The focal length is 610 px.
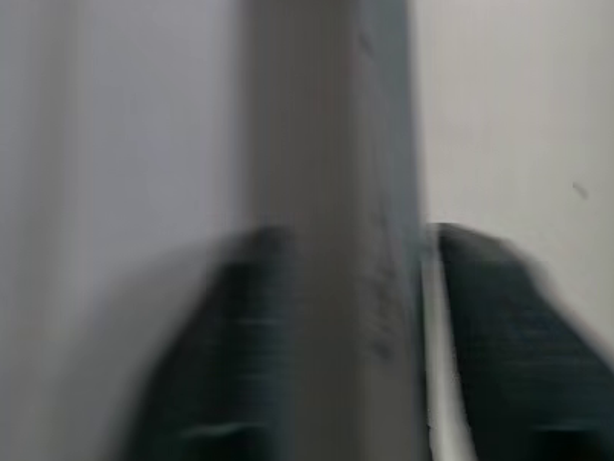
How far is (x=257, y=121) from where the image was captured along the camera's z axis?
0.105 m

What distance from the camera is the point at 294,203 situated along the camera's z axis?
10.2cm

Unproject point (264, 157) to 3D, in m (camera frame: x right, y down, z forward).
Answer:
(-0.007, -0.013, 0.104)

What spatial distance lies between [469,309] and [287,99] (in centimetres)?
5.0

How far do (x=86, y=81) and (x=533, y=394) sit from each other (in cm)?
9.3

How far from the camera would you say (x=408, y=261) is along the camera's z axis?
0.280ft

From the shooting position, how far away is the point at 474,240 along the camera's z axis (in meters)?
0.085

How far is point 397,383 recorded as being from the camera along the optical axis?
0.082 meters

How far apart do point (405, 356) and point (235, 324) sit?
0.025 metres

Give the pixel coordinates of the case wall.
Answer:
[329,128]

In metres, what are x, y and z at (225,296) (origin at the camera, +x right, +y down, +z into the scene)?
(-0.010, 0.008, 0.075)

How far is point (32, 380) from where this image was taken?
3.90 inches

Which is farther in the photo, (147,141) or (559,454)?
(147,141)

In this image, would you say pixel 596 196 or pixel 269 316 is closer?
pixel 269 316

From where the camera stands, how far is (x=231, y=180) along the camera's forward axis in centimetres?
10.4

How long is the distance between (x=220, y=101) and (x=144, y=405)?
6.0cm

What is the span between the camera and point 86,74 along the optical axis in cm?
11.2

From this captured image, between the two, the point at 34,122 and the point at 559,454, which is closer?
the point at 559,454
